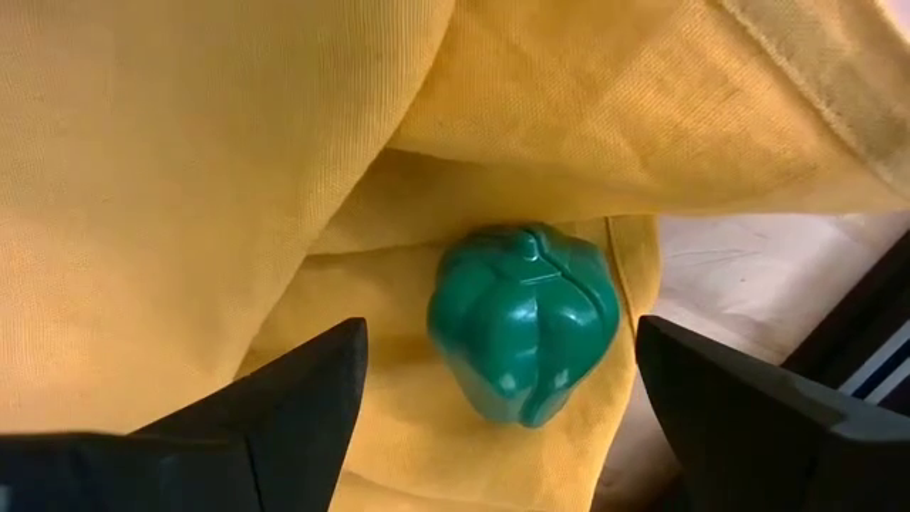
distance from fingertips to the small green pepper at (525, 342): 5 millimetres.
